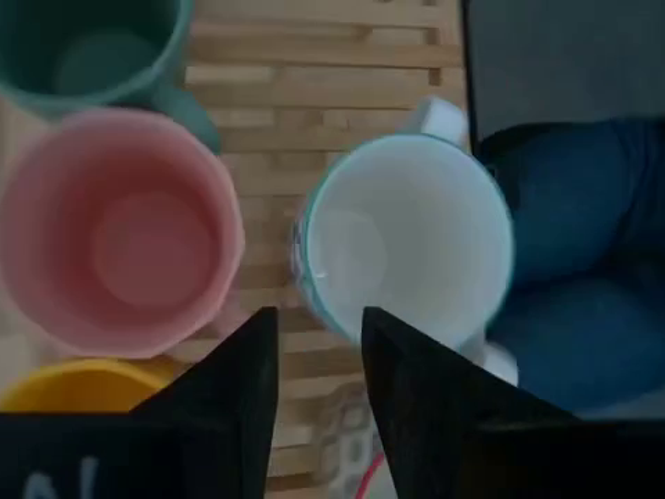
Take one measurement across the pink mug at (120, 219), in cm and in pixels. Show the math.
Physical size ~ 8.6 cm
Edges: (120, 110), (120, 356)
Size in pixels = 356 - 110 = 246 px
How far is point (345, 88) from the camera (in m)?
0.280
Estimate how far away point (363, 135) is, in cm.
28.1
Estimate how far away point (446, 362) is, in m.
0.075
